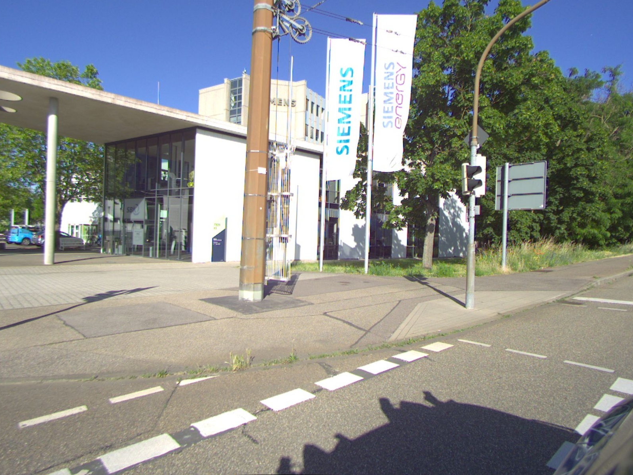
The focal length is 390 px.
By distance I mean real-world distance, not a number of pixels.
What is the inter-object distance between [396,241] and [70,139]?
91.1ft

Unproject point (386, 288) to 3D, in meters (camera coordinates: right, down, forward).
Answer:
(1.80, 1.27, 10.40)

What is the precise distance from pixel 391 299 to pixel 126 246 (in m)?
23.3

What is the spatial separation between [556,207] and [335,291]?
71.1ft

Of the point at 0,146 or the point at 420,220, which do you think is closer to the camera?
the point at 420,220

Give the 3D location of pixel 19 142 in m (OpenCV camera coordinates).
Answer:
(-20.72, -6.41, 25.92)

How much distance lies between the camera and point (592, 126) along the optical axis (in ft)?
92.7

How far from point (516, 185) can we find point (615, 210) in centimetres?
1865

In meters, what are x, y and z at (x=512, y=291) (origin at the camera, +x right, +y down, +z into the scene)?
(5.13, 1.35, 10.77)

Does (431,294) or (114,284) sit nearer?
(431,294)

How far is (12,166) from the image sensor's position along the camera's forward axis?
26.8m

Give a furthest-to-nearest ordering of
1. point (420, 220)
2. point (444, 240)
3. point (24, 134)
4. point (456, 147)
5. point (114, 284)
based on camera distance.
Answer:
point (444, 240) → point (24, 134) → point (420, 220) → point (456, 147) → point (114, 284)

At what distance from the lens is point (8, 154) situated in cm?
2629

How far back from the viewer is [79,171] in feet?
110

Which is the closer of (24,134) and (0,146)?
(24,134)

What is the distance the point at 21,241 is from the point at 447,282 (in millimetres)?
36612

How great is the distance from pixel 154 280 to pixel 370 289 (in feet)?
22.0

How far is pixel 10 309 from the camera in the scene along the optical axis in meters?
6.97

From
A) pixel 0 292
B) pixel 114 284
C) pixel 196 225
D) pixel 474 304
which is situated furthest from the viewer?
pixel 196 225

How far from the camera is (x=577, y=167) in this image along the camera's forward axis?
23893mm

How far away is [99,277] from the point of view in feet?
43.3

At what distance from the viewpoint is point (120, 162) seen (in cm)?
2834

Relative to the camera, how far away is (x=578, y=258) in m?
21.5
